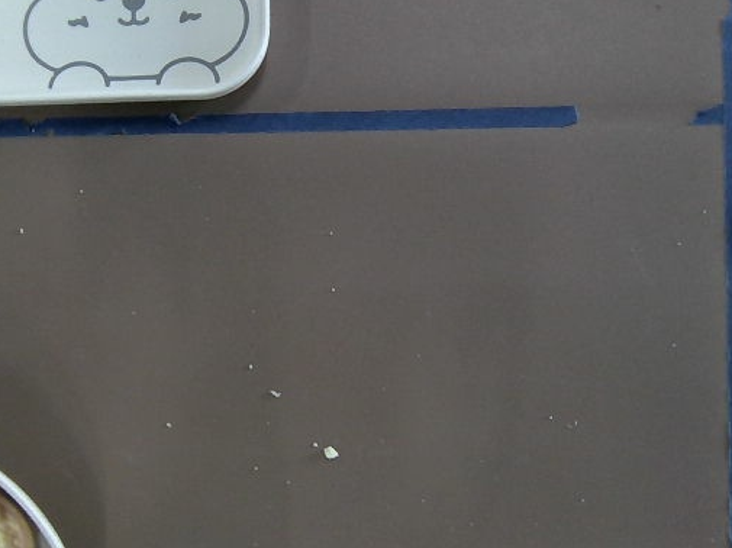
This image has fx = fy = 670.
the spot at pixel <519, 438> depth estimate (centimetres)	32
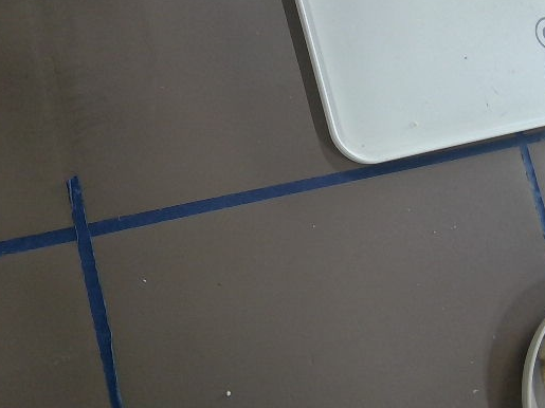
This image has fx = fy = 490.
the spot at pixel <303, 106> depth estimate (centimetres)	41
